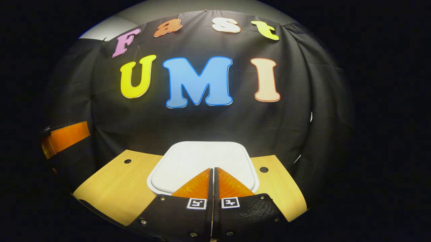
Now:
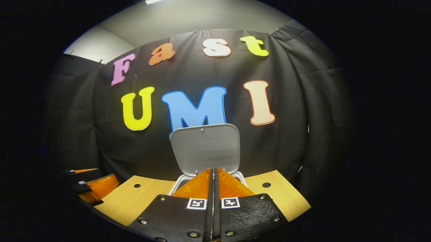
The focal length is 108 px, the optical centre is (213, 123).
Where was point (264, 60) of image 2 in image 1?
[274, 43]
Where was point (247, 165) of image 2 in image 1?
[246, 143]
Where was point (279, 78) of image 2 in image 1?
[287, 61]
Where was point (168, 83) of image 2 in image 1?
[171, 51]
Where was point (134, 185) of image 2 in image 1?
[125, 161]
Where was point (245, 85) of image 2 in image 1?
[252, 60]
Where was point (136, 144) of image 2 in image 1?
[131, 114]
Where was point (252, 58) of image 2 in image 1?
[261, 38]
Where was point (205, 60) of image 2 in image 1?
[213, 34]
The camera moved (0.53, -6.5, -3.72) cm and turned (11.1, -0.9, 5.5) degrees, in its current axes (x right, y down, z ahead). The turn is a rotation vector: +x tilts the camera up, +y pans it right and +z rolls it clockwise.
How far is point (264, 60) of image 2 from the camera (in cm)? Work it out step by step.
Match in image 1: (274, 43)
Lens distortion: too large to triangulate
Depth by eye: about 57.8 cm
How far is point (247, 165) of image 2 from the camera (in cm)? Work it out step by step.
Match in image 1: (246, 143)
Lens distortion: too large to triangulate
Depth by eye: about 61.1 cm
